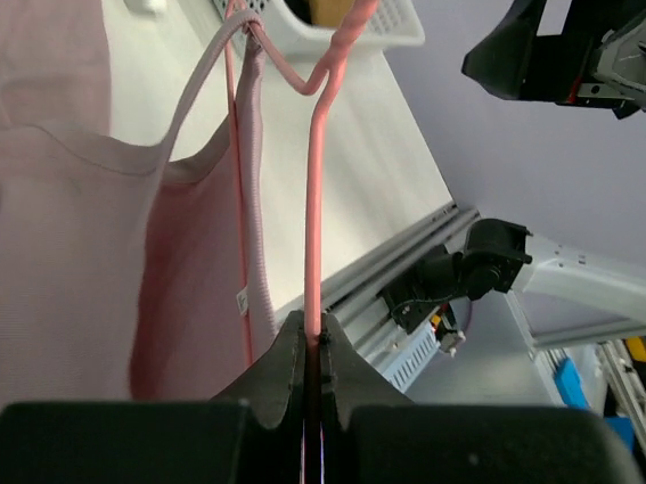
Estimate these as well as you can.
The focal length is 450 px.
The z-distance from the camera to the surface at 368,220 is 60 cm.
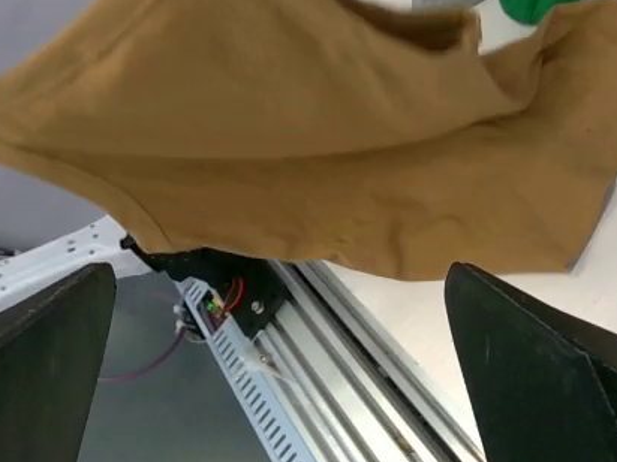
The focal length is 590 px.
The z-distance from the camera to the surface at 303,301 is 61 cm.
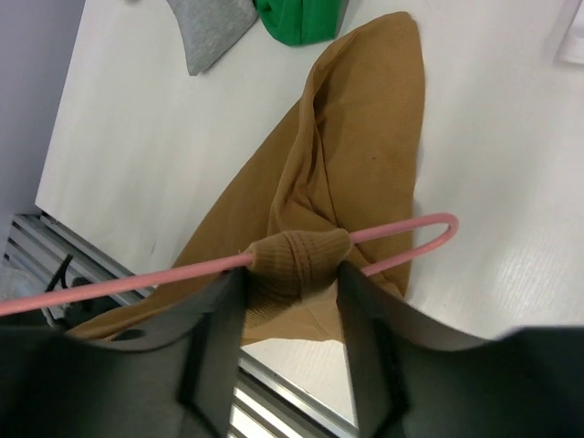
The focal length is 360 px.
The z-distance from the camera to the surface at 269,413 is 34 cm.
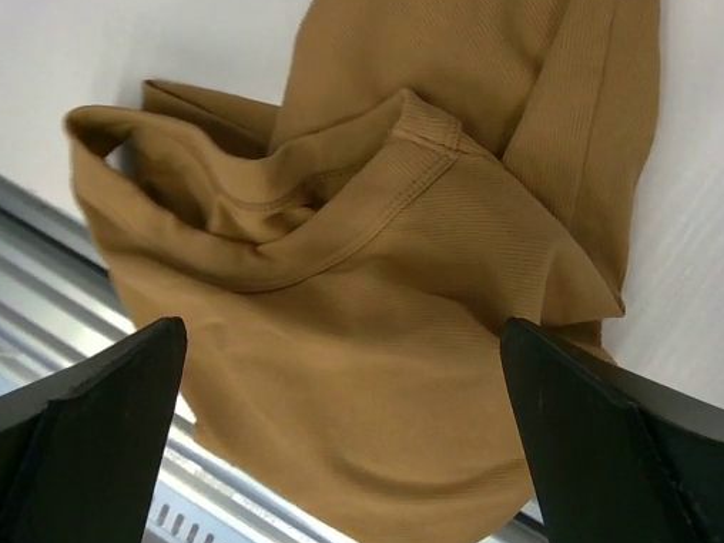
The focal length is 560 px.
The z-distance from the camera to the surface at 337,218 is 23 cm.
